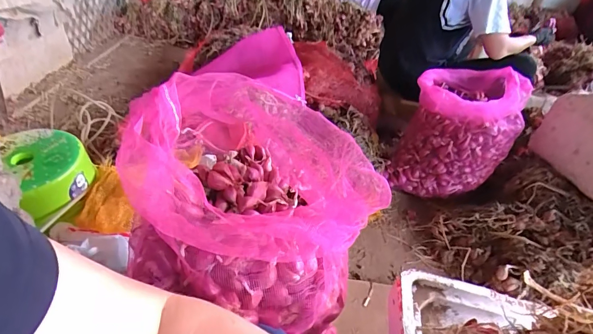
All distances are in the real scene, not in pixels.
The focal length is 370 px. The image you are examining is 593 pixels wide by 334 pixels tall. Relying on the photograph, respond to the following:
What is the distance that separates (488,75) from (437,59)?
201 mm

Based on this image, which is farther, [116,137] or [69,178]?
[116,137]

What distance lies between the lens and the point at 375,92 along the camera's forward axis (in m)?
1.490

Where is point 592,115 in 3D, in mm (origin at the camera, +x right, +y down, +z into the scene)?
(881, -154, 1088)

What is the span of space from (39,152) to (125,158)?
0.549m

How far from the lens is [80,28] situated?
1.706 m

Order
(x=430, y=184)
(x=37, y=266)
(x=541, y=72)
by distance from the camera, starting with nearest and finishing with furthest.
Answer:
(x=37, y=266)
(x=430, y=184)
(x=541, y=72)

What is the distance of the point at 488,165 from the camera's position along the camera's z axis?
1166 millimetres

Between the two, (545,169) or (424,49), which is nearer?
(545,169)

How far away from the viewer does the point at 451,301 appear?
1.494 feet

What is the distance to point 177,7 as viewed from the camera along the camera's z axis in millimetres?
1880

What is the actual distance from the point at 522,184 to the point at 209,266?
1.084 m

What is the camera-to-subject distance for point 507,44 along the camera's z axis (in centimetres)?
132.6

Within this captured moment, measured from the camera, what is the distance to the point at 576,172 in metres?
1.149

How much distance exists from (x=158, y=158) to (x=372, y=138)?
1.075 meters

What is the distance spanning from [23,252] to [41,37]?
5.318ft

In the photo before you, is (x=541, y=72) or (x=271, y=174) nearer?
(x=271, y=174)

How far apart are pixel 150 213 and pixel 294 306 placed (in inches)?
7.85

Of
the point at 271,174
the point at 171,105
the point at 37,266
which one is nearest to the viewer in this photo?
the point at 37,266

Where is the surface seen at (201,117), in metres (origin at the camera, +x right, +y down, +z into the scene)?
(-0.263, -0.138, 1.015)

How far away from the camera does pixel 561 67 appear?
61.36 inches

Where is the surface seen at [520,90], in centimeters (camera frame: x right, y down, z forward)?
(73.4, -25.1, 119.8)

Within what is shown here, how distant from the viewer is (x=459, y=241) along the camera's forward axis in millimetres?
1114
